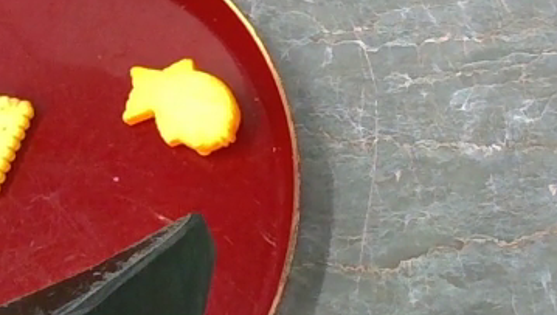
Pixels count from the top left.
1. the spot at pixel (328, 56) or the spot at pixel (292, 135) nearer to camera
For the spot at pixel (328, 56) versus the spot at pixel (292, 135), closer to the camera is the spot at pixel (292, 135).
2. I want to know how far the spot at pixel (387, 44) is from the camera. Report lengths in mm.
The depth at the spot at pixel (387, 44) is 335 millimetres.
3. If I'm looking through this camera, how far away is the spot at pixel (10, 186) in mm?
The range from the camera to the spot at pixel (10, 186) is 327 millimetres.
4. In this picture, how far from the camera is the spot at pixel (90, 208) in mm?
The spot at pixel (90, 208) is at a depth of 318 millimetres.
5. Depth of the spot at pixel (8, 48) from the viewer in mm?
The z-distance from the camera to the spot at pixel (8, 48) is 356 millimetres.
